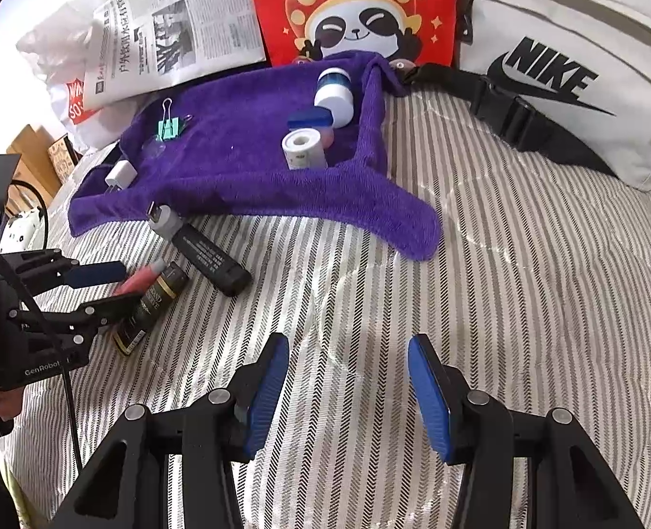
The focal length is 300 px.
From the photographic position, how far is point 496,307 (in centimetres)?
14.6

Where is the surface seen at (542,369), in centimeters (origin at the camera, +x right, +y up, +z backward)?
(11.7, -5.8, -12.1)

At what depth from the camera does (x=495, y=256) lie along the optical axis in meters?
0.163

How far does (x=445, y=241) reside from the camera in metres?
0.175

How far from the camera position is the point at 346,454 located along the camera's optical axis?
12.2 centimetres

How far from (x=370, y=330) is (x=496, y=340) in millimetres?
70

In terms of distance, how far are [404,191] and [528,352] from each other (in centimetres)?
11.7

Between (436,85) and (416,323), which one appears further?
(436,85)

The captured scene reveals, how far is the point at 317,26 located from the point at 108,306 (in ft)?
1.115

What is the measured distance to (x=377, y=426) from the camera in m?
0.127

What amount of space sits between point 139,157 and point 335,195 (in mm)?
297

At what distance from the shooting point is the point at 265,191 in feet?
0.607

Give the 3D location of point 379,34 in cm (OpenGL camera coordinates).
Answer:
(5.4, 25.5, -25.0)

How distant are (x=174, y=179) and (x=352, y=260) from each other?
150mm

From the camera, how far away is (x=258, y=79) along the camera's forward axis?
0.306 metres

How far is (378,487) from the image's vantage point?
110 mm

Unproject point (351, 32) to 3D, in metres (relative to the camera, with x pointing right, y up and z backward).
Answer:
(0.023, 0.259, -0.254)

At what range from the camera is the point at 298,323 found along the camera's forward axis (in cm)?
16.5

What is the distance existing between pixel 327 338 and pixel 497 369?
9.4 cm

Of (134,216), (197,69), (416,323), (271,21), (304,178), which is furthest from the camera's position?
(197,69)

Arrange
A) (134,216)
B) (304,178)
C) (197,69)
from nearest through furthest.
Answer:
(304,178) → (134,216) → (197,69)

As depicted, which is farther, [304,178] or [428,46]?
[428,46]

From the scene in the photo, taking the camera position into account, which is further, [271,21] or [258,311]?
[271,21]
